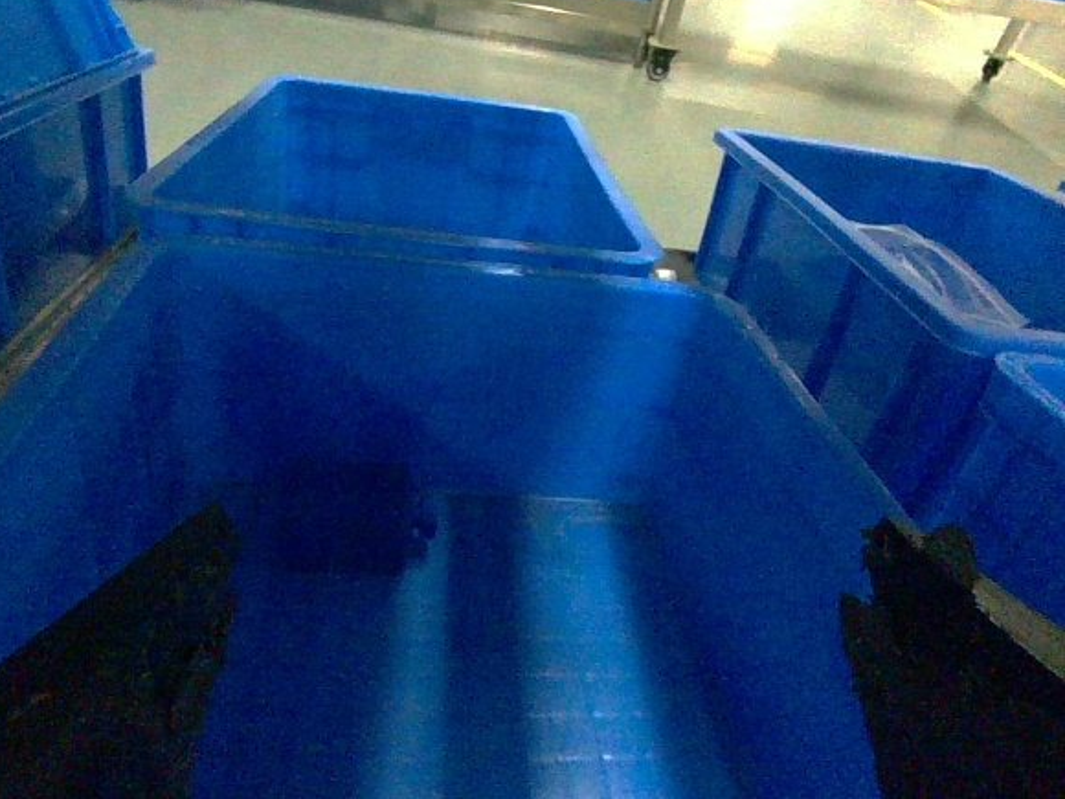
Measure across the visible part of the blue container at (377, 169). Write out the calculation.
Actual span ≈ 32.2 cm
Edges: (177, 152), (619, 190)
Span in the image = √((619 - 177)² + (190 - 152)²) = 444 px
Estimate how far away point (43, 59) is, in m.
0.582
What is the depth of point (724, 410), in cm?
39.3
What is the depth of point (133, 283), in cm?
34.6
